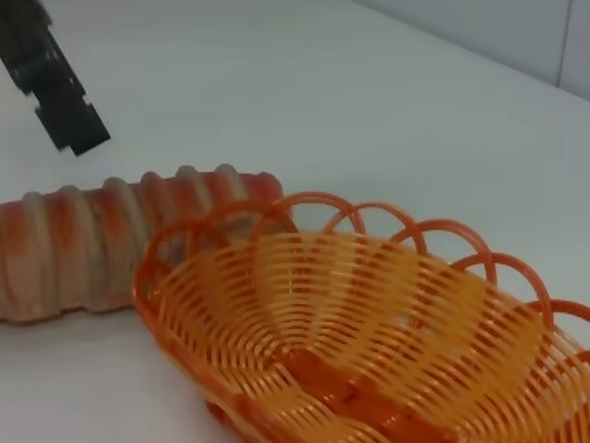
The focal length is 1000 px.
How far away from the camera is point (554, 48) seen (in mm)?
643

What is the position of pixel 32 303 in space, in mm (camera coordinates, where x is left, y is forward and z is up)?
(96, 371, -30)

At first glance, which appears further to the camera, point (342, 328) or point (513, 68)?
point (513, 68)

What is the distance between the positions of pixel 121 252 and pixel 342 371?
0.102 meters

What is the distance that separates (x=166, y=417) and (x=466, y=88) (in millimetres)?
375

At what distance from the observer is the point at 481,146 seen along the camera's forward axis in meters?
0.554

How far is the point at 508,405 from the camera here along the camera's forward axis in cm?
31.1

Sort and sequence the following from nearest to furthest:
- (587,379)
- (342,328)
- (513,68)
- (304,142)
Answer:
(587,379) < (342,328) < (304,142) < (513,68)

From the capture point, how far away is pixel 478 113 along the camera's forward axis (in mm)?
601

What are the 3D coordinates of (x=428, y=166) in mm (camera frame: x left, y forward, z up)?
(-71, 527, 29)

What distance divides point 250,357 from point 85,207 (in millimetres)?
94

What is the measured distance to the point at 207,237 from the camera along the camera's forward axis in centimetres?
37.4

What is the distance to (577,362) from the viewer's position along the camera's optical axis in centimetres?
30.3

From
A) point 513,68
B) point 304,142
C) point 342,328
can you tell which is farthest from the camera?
point 513,68

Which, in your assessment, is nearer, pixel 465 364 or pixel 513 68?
pixel 465 364

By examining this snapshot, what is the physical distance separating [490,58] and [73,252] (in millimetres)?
411

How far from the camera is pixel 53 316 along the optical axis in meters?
0.384

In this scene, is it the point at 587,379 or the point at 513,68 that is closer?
the point at 587,379

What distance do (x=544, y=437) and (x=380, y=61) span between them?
43.4cm

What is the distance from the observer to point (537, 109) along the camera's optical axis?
23.99 inches

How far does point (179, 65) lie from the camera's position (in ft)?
2.206

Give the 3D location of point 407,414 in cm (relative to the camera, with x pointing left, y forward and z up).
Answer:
(-3.6, 31.9, -6.1)

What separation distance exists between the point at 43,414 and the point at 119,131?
25.7cm
